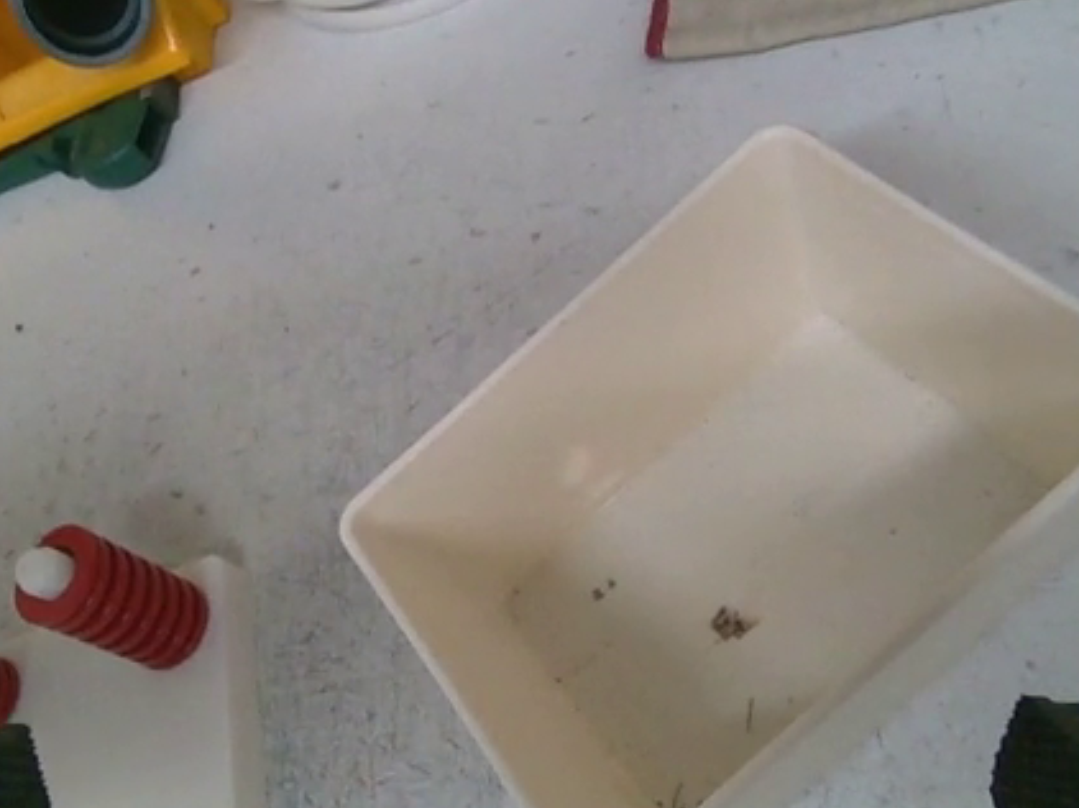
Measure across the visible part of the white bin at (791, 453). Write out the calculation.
Real span ≈ 14.4 cm
Edges: (479, 739), (1007, 260)
Span in pixels = √((1007 − 479)² + (739 − 260)²) = 713 px
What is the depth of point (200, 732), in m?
0.30
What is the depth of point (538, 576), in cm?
28.6
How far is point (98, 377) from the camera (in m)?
0.41
